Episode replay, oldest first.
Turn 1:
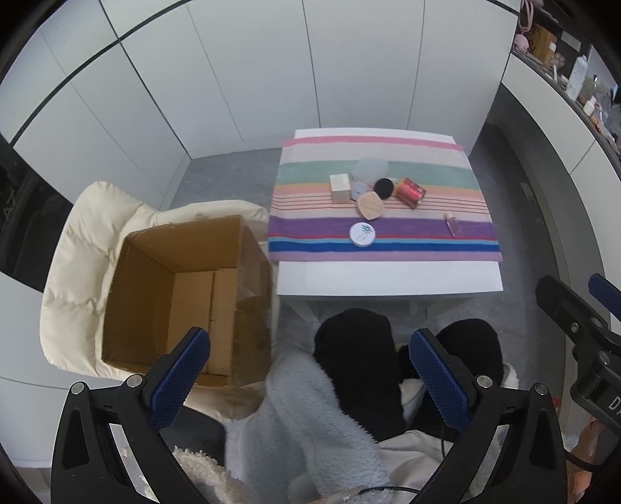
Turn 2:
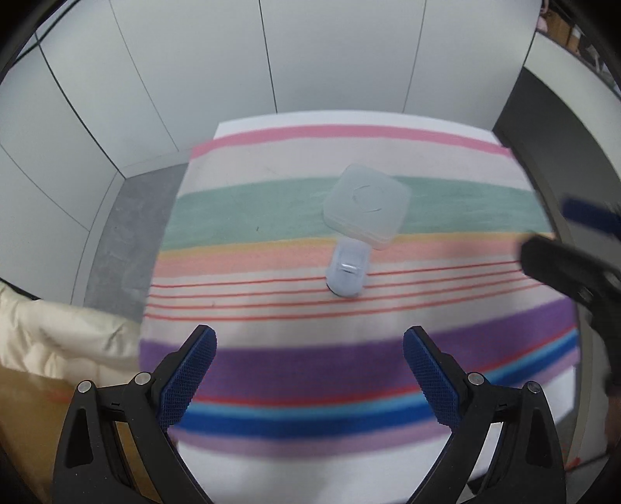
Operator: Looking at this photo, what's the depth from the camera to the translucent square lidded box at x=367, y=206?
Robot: 9 inches
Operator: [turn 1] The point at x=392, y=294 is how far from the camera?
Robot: 19 inches
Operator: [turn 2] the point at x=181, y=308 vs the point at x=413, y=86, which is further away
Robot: the point at x=413, y=86
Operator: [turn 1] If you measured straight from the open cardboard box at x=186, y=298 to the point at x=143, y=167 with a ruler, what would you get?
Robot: 36 inches
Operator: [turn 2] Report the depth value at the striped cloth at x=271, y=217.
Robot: 10 inches
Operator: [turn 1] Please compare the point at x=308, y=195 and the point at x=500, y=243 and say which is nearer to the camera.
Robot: the point at x=308, y=195
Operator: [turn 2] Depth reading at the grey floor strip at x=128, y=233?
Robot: 32 inches
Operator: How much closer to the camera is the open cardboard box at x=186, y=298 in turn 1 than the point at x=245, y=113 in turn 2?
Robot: 7 inches
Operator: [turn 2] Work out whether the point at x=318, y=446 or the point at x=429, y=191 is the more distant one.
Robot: the point at x=429, y=191
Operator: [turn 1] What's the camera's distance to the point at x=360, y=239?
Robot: 20 inches
